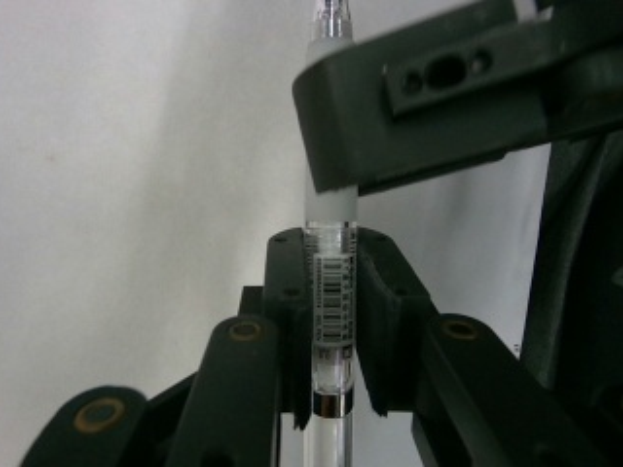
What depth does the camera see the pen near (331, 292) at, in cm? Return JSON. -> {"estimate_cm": 8.5}
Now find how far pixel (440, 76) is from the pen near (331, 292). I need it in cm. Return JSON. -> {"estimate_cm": 4.4}
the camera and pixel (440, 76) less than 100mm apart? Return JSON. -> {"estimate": true}
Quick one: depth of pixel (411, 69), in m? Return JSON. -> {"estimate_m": 0.071}
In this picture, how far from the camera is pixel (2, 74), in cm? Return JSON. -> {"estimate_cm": 13.9}
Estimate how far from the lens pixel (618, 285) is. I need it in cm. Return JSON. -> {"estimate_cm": 25.7}
